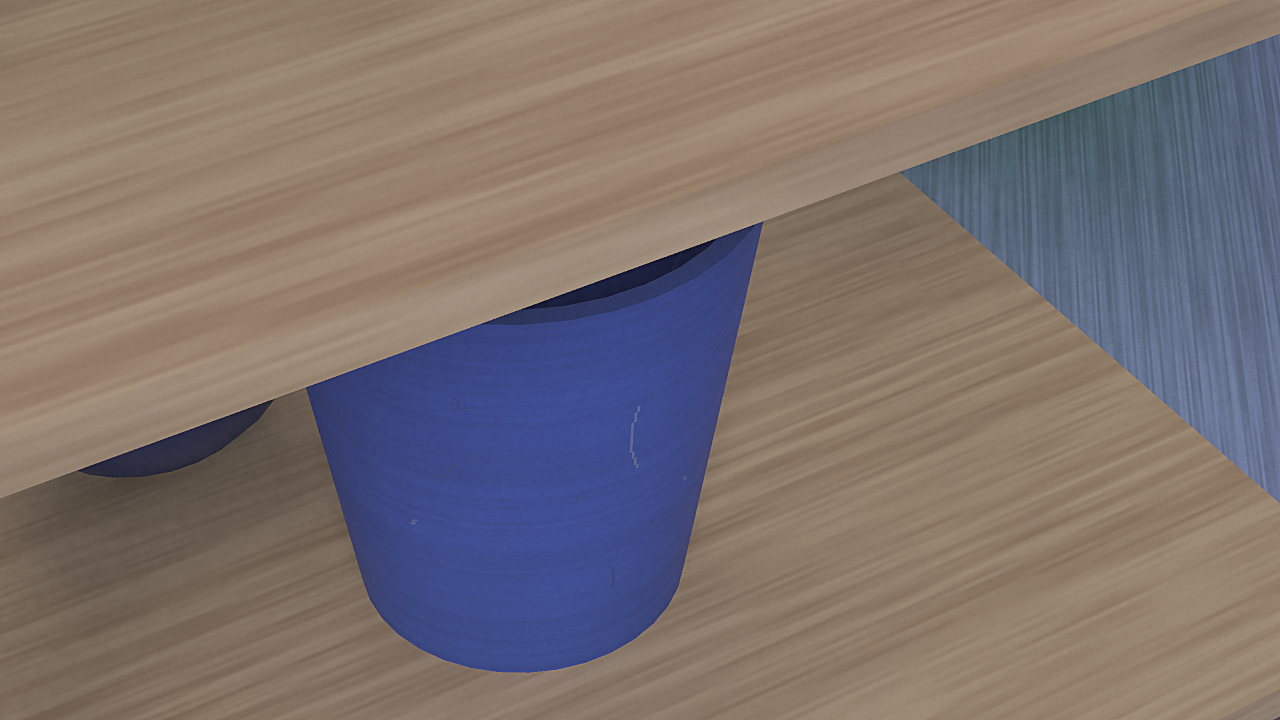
<question>Please tell me the depth of the surface at column 531, row 447 as seen from the camera.
[A] 17.3 cm
[B] 34.0 cm
[C] 24.2 cm
[D] 12.3 cm</question>
<answer>B</answer>
<question>Estimate the camera's range to the surface at column 228, row 221.
[A] 24.7 cm
[B] 40.0 cm
[C] 64.9 cm
[D] 105.2 cm</question>
<answer>A</answer>
<question>Estimate, in the real 3D scene, the distance from the surface at column 228, row 221 to the surface at column 383, row 344.
[A] 6.8 cm
[B] 3.7 cm
[C] 2.1 cm</question>
<answer>C</answer>
<question>Less than 30 cm between the lens and the surface at column 383, row 344?
[A] Yes
[B] No</question>
<answer>A</answer>
<question>Calculate the distance from the surface at column 394, row 480 to the surface at column 211, row 703.
[A] 9.1 cm
[B] 4.9 cm</question>
<answer>B</answer>
